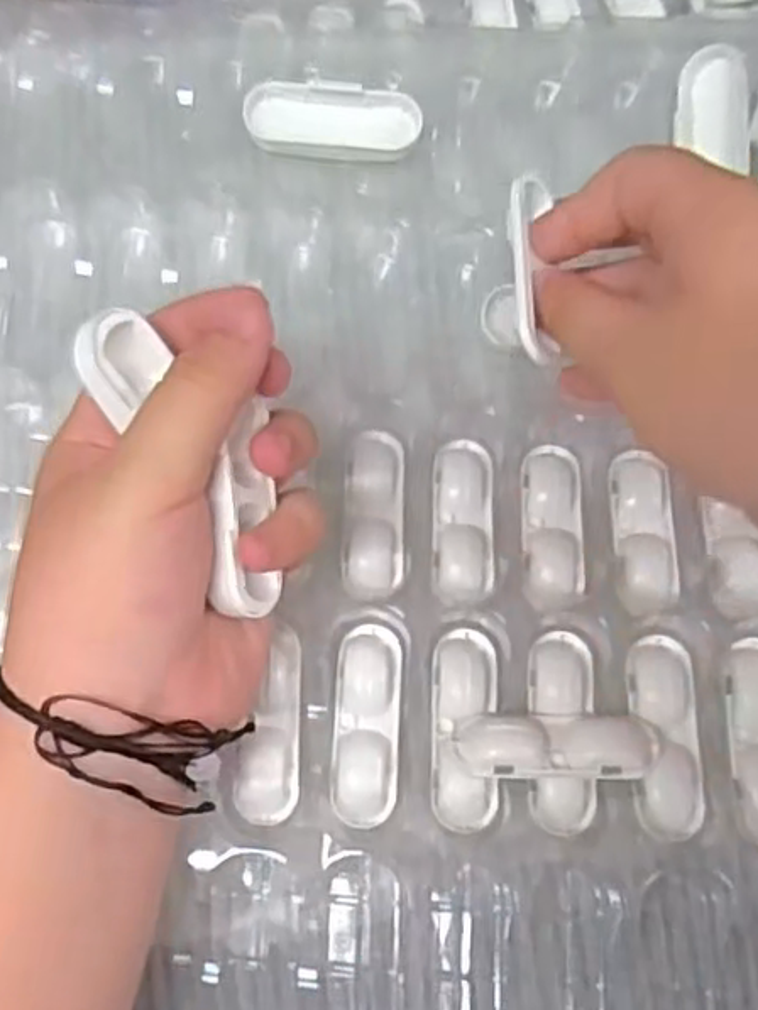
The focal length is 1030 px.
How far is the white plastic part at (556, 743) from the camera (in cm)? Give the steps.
Edge pixels: (452, 746), (661, 749)
Physical size ≈ 6.4 cm
Size in pixels = √((661 - 452)² + (749 - 746)²) = 209 px
Depth = focal length × physical size / size in pixels = 1030 × 6.4 / 209 = 31.5 cm
